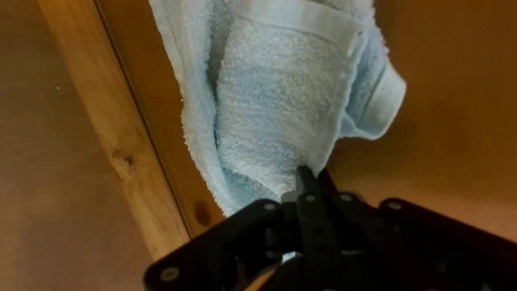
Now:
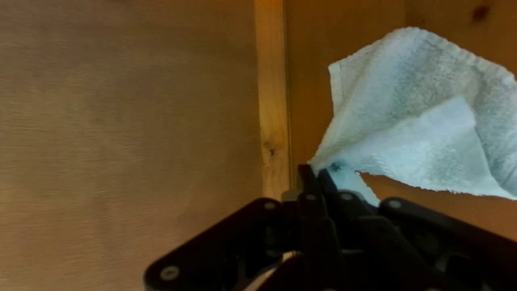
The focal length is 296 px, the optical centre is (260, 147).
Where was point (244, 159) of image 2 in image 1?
[89, 185]
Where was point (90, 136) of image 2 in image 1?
out of view
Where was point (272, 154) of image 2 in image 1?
[130, 163]
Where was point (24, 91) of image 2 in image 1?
out of view
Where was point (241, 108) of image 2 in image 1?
[55, 118]
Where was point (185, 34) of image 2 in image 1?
out of view
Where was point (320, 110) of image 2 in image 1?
[168, 91]
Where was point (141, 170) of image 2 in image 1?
out of view
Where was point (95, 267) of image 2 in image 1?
out of view
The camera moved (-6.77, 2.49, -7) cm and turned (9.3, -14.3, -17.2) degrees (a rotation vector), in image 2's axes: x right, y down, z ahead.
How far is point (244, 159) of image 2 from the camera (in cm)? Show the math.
Same point in image 1: (89, 185)
Lens distortion: small
With the camera's turn undone = (89, 185) rotated by (-9.3, 14.3, 17.2) degrees = (164, 190)
Parallax in x = 164 − 244 = -80 px
Pixels from centre = 164 − 260 = -96 px
Depth = (focal length × move right − pixels from centre × move ahead) / parallax = (296 × (-6.77) − (-96) × (-7)) / (-80) = (-2003.92 − 672) / (-80) = -2675.92 / (-80) = 33.4 cm
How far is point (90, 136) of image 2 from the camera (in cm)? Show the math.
Same point in image 1: out of view, so can't triangulate
Depth by eye ≈ 25.4 cm
